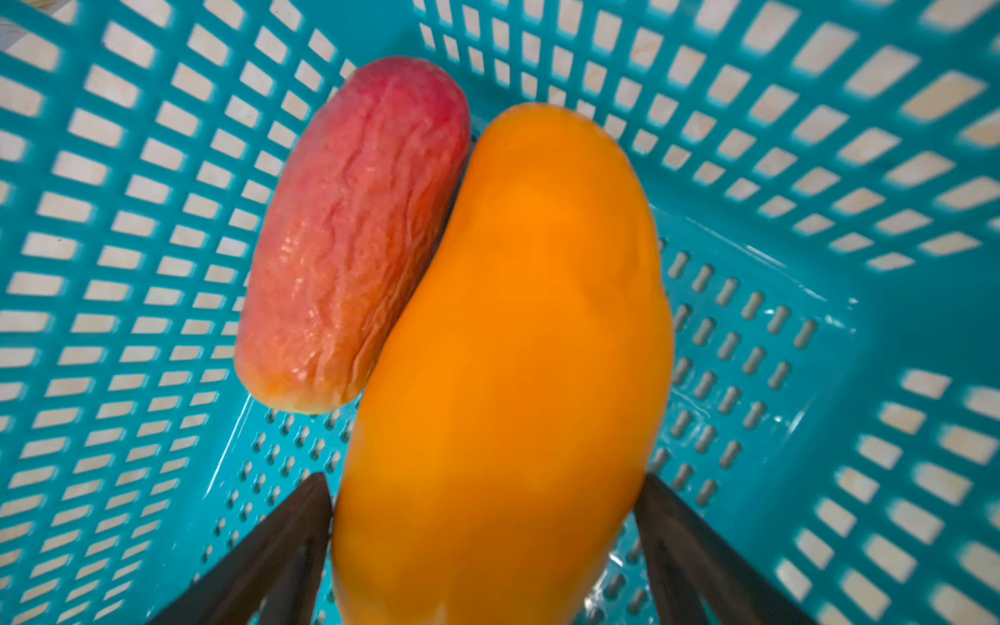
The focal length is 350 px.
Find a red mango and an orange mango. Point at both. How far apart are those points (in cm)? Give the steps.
Red mango: at (352, 232), depth ≈ 10.3 cm
Orange mango: at (514, 324), depth ≈ 7.3 cm
Offset in the image plane ≈ 5.1 cm
Depth offset = 10.3 - 7.3 = 3.0 cm
Distance = √(offset in the image plane² + depth offset²) = √(5.1² + 3.0²) = 5.9 cm
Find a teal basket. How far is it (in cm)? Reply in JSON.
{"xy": [811, 162], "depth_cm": 9.6}
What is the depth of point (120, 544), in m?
0.151
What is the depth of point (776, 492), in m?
0.119
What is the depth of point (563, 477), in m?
0.072
